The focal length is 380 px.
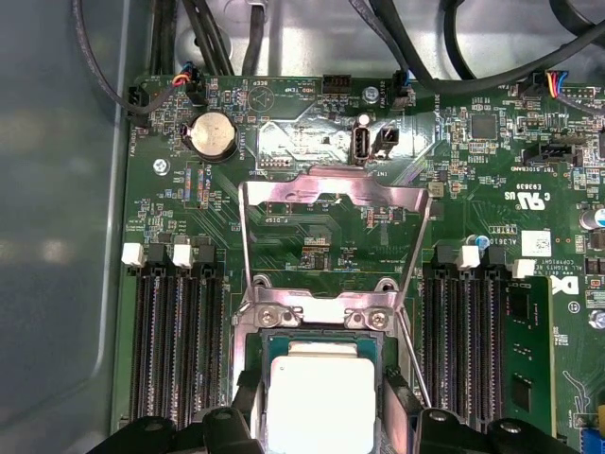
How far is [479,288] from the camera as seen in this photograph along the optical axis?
0.159 m

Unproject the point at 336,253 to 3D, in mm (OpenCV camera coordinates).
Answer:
(16, 10, 166)

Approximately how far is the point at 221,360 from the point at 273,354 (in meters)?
0.024

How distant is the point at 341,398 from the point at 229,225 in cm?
8.7

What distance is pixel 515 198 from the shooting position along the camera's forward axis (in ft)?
0.549

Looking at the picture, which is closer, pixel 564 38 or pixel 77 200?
pixel 77 200

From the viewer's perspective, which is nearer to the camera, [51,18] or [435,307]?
[51,18]

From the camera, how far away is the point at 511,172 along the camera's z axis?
0.168 meters

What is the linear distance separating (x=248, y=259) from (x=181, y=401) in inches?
2.63

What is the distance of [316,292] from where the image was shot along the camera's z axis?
6.43 inches

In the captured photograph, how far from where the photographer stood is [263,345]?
158 mm

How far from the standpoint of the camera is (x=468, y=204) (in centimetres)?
16.7

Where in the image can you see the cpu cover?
[336,190]

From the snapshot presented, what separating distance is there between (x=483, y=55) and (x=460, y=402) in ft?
0.541

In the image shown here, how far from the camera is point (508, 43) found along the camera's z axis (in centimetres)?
18.7

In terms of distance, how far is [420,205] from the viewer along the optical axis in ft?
0.548

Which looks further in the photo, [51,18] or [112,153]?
[112,153]

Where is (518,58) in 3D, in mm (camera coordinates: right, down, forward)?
(109, -87, 186)
